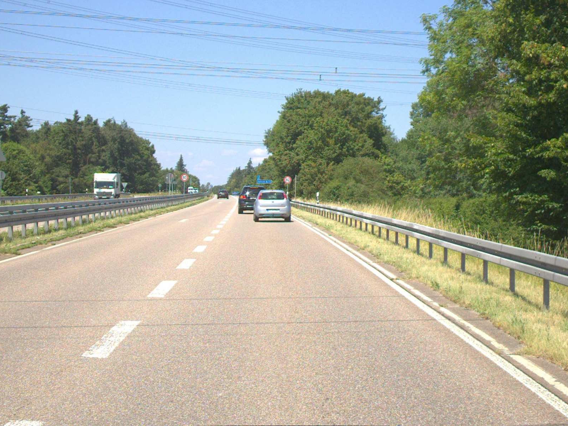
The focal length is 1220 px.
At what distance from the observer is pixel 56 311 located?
1480cm

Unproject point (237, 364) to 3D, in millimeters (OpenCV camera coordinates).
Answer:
(-398, 1290, 10405)

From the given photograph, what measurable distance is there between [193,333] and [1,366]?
9.31ft

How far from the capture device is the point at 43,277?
20.2m

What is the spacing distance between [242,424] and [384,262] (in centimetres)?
1681

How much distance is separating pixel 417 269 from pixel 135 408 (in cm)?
1406

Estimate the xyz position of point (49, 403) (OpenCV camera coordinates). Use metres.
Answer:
(-1.66, 1.34, 8.62)

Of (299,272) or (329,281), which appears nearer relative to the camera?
(329,281)

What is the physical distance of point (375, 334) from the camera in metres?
12.7

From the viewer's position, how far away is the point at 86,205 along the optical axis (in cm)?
4602

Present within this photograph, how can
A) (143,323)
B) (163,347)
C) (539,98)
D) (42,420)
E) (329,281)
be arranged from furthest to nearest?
(539,98) > (329,281) > (143,323) > (163,347) > (42,420)

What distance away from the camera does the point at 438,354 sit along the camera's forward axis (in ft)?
36.8

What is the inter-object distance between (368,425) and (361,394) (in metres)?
1.17

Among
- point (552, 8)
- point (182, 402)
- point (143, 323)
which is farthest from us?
point (552, 8)

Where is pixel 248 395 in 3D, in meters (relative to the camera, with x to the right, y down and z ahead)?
(-0.26, 1.34, 8.98)

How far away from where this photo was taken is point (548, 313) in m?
14.0

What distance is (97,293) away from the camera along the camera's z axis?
57.2 ft

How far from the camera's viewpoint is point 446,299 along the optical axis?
55.4 feet

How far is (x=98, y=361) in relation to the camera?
10.6 metres

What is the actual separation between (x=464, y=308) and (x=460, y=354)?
14.2 ft

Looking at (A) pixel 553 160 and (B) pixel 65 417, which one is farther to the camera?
(A) pixel 553 160

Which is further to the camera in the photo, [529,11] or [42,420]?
[529,11]

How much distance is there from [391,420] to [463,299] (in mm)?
8552
